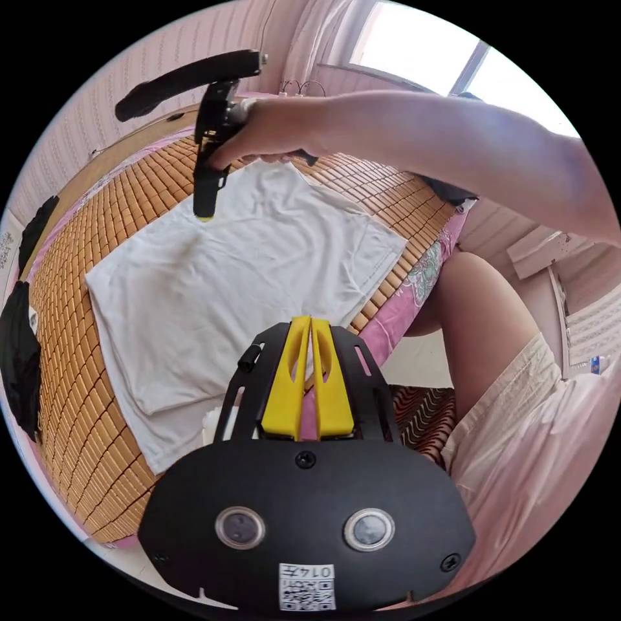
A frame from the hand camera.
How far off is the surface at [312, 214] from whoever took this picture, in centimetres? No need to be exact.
Maybe 26 cm.
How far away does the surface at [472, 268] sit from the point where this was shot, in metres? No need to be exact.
The surface at [472, 268] sits about 0.28 m away.
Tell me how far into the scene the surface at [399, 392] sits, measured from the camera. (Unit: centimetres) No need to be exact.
Its depth is about 39 cm.
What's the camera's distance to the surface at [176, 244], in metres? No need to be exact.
I'd estimate 0.21 m.
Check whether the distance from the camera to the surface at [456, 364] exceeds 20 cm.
yes
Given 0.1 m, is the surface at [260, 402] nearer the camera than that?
yes
